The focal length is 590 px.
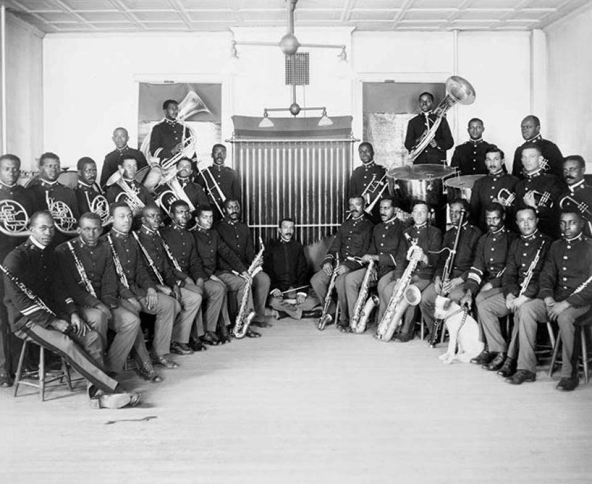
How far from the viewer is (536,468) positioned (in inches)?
126

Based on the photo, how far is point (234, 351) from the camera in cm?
588

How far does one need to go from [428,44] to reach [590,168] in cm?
296

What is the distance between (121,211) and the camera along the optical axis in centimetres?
549

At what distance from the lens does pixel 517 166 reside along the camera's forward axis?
680 centimetres

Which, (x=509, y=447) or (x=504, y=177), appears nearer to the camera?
(x=509, y=447)

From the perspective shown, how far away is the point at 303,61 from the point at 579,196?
4700 millimetres

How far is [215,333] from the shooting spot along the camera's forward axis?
6.36m

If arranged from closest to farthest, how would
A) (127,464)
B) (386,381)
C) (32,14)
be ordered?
(127,464) < (386,381) < (32,14)

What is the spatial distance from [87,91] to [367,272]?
5.08 m

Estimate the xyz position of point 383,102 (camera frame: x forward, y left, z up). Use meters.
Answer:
(8.73, -1.30, 2.07)

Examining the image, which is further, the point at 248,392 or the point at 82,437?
the point at 248,392

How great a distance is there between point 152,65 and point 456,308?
5.82 metres

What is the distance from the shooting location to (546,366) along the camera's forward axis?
523cm

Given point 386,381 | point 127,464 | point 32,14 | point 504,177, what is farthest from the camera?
point 32,14

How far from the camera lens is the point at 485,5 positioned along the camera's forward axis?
7551mm

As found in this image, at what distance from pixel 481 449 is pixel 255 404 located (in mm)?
1603

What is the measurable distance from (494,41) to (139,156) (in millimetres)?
5432

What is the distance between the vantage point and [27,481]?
3.07 meters

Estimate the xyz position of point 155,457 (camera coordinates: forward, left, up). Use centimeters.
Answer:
(337, 80, -123)

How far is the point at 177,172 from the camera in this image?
23.8 ft

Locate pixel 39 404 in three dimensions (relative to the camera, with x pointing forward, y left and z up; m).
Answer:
(4.32, 1.88, -1.19)

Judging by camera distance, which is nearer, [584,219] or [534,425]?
[534,425]
